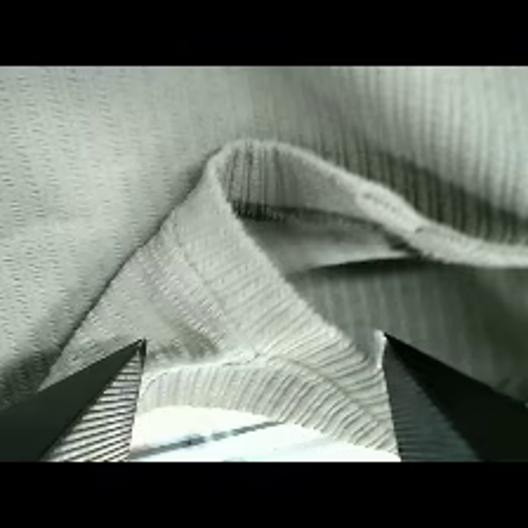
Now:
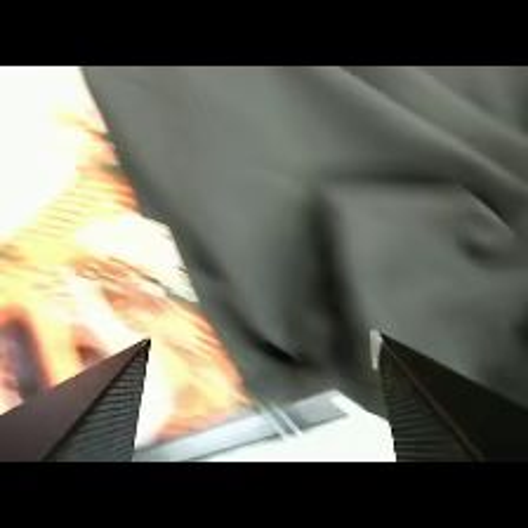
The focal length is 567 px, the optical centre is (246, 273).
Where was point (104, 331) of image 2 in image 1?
out of view
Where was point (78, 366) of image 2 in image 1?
out of view
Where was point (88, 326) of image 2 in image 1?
out of view
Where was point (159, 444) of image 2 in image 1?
out of view
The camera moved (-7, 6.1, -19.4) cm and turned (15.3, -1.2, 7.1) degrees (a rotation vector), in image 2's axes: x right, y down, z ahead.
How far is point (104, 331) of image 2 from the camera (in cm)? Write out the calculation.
Same point in image 1: out of view, so can't triangulate
Estimated depth: about 35.7 cm
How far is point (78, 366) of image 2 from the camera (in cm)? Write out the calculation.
Same point in image 1: out of view, so can't triangulate
Estimated depth: about 35.4 cm
